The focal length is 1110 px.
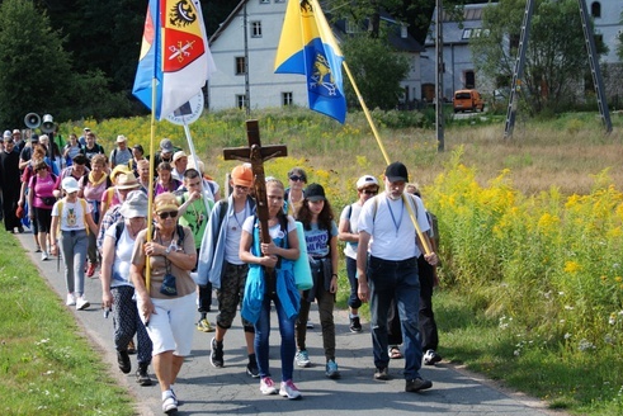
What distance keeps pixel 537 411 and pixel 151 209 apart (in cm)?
359

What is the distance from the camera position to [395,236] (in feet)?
32.4

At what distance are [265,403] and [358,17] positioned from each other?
183 ft

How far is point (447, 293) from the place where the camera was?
46.0 feet

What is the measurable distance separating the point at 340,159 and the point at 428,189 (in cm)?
1461

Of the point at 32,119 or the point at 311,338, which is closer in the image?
the point at 311,338

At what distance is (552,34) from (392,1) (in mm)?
9825

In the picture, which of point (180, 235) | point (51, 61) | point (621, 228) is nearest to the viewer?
point (180, 235)

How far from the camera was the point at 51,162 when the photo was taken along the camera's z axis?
19.7 m

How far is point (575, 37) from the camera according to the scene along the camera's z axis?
5960 cm

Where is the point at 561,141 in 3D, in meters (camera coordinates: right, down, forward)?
(8.31, -2.22, 37.31)

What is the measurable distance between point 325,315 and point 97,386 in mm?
2201

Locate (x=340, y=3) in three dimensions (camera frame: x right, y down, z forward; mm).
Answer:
(1661, -11705, 63427)

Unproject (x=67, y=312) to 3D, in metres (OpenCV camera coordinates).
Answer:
(-2.97, 1.28, 13.40)

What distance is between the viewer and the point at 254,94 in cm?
7414

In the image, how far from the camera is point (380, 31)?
6529 cm

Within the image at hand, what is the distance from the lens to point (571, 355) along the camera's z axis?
1044 centimetres

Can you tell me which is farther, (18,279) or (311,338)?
(18,279)

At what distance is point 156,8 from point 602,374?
5588 mm

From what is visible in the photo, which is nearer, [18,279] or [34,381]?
[34,381]

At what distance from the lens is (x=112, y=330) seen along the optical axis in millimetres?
12516

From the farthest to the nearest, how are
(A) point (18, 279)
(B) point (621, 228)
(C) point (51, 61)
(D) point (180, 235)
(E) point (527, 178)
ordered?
(C) point (51, 61) → (E) point (527, 178) → (A) point (18, 279) → (B) point (621, 228) → (D) point (180, 235)

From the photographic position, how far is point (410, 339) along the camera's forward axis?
9588 millimetres
